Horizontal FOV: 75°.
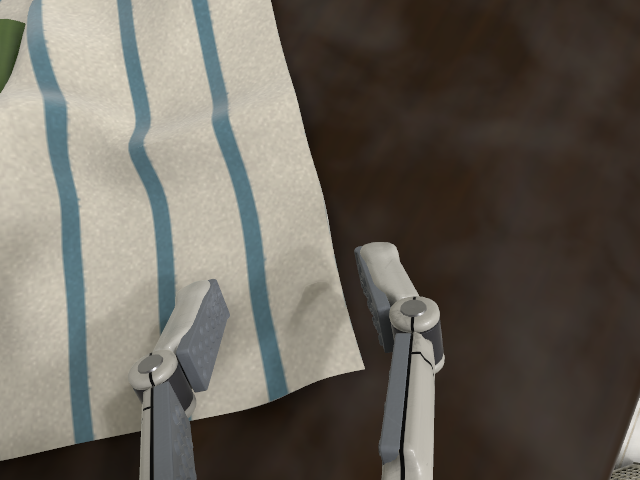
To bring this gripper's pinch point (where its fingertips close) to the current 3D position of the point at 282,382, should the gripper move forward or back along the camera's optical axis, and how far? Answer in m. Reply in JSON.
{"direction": "forward", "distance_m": 0.029}

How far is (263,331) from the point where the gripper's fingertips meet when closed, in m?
0.04

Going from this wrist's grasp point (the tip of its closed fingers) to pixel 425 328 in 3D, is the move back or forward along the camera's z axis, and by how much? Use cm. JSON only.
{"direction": "back", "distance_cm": 3.3}

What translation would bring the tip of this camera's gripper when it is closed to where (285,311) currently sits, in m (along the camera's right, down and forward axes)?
(-0.004, 0.008, 0.036)

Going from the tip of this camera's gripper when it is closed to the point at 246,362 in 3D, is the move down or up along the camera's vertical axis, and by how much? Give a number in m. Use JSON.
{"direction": "down", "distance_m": 0.028}

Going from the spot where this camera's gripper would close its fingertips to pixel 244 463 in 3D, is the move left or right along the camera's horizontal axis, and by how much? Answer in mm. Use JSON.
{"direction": "left", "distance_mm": 19}

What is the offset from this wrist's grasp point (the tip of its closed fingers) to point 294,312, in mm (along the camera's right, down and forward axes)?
(-1, 9, 36)

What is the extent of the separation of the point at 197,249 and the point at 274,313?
45 millimetres

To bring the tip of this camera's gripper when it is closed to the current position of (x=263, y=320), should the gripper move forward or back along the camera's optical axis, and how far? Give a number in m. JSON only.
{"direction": "forward", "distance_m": 0.038}

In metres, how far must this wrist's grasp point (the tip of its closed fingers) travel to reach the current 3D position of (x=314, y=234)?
0.05

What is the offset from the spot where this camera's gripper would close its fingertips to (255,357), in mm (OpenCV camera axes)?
(-16, 26, 34)

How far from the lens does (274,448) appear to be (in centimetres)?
15.4

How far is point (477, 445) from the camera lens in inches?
5.80

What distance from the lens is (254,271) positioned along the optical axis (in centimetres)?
17.2

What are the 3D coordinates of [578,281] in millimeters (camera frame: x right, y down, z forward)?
(99, 16, 159)

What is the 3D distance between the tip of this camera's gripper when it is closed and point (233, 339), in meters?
0.05

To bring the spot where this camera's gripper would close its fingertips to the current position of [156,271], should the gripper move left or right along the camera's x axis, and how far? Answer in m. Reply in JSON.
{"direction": "left", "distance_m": 0.061}

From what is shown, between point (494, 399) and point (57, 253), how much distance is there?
18.4cm

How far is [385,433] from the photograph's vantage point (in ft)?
0.24

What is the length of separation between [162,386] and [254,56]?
0.536 ft
